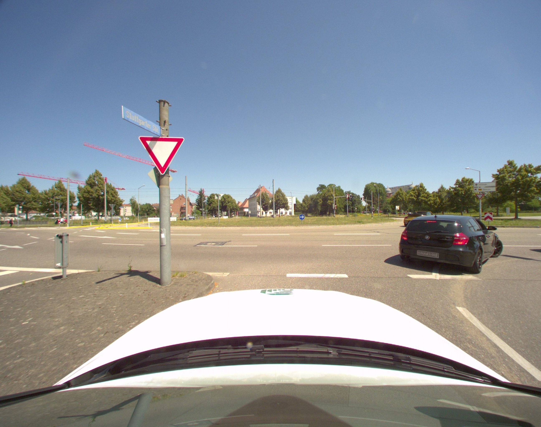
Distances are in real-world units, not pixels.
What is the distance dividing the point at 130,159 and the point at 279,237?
8821 mm

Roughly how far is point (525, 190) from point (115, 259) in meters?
53.3

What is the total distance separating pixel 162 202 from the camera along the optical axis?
35.4 meters

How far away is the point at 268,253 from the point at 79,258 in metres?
6.87

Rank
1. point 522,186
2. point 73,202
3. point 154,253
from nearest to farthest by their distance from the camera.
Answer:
point 154,253 → point 522,186 → point 73,202

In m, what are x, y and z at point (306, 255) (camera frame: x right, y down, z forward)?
(1.11, 1.47, 7.05)

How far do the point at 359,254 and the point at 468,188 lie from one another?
53.9 metres

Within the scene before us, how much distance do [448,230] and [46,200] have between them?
85013 millimetres

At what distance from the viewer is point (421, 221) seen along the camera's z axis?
5.90 m

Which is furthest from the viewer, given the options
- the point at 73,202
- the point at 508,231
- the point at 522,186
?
the point at 73,202

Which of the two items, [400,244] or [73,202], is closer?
[400,244]

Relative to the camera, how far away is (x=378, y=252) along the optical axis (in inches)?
287

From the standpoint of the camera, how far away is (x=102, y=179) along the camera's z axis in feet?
192

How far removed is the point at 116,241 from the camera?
37.5 feet

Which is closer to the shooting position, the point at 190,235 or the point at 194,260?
the point at 194,260

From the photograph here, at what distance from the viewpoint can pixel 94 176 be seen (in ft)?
187

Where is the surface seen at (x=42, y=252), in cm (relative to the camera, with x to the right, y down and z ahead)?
(-989, 170, 864)

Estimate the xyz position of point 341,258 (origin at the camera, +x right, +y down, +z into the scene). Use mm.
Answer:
(2159, 1466, 6478)

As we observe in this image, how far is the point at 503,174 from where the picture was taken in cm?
3501

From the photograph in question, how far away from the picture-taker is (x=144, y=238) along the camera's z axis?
12578 millimetres

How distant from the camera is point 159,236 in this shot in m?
13.6

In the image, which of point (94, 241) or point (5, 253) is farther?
point (94, 241)

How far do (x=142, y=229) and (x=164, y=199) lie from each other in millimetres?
17233
